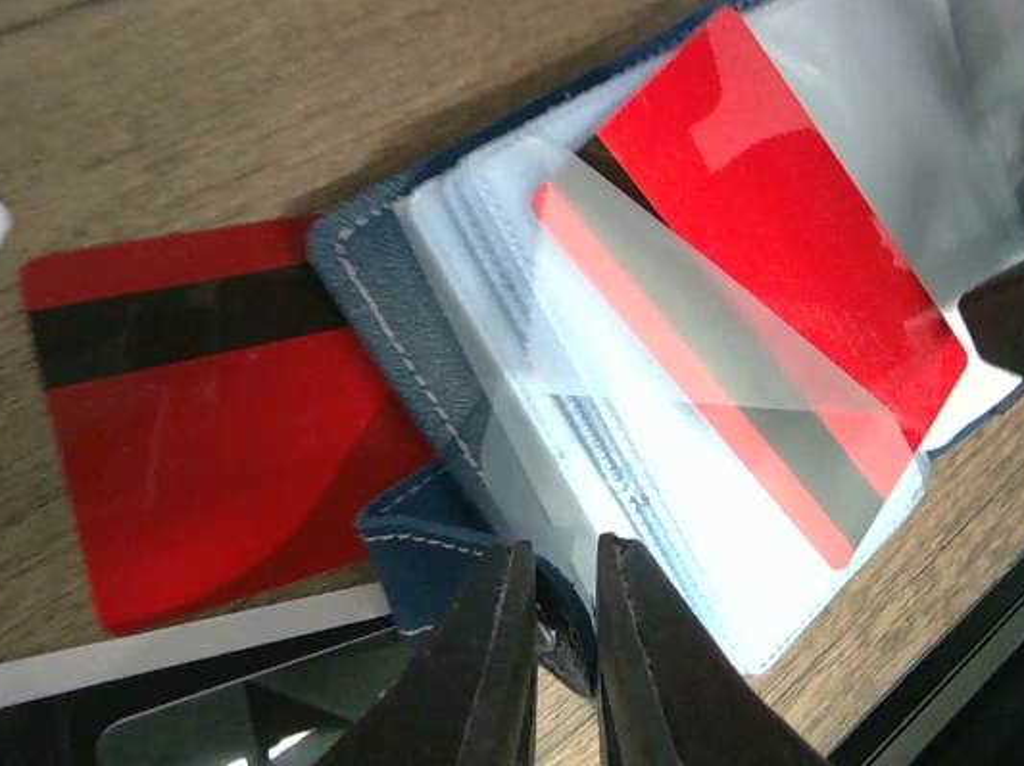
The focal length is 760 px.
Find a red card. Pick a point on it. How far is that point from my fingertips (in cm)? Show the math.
Where the fingertips would meet: pixel (565, 585), depth ≈ 9.5 cm
Red card: pixel (231, 425), depth ≈ 11.0 cm
Ahead = object depth - fingertip depth = 11.0 - 9.5 = 1.5 cm
Right of the fingertips ≈ -4.9 cm
Down from the fingertips ≈ -1.8 cm
Total distance = √(ahead² + right² + down²) = √(1.5² + (-4.9)² + (-1.8)²) = 5.4 cm
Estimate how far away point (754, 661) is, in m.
0.114
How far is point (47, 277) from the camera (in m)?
0.102
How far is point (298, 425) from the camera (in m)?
0.114
